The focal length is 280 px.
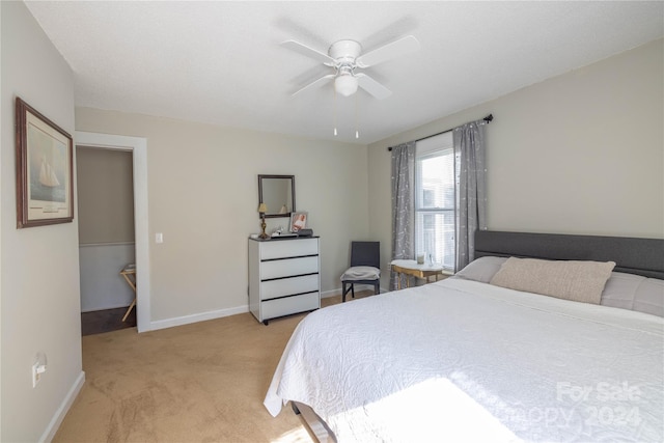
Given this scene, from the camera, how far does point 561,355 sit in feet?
4.03

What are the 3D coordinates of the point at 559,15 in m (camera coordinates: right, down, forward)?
(1.28, -1.16, 1.60)

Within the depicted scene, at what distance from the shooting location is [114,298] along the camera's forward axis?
4.09 m

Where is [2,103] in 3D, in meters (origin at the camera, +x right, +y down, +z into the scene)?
(-1.46, -0.53, 1.26)

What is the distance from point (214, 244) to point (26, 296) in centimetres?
207

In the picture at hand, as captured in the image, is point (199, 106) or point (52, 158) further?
point (199, 106)

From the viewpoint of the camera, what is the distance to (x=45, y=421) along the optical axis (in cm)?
160

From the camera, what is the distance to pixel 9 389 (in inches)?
51.0

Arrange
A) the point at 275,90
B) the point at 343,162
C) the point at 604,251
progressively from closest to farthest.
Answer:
the point at 604,251 → the point at 275,90 → the point at 343,162

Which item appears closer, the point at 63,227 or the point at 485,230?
the point at 63,227

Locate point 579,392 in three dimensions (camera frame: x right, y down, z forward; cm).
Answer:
(84, 58, 97)

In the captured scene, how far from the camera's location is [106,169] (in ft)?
13.2

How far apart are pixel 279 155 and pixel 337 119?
983 millimetres

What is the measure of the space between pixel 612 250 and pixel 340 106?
2.51 metres

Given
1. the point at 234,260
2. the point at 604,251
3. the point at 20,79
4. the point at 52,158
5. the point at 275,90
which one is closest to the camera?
the point at 20,79

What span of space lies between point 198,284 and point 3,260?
2256 mm

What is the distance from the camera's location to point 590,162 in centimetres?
218

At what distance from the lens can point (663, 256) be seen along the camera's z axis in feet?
5.86

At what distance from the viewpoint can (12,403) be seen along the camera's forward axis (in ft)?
4.31

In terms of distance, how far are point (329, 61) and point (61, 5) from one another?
1.44 meters

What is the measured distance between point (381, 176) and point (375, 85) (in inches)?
94.2

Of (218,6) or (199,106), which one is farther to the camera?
(199,106)

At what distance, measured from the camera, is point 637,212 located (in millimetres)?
1967
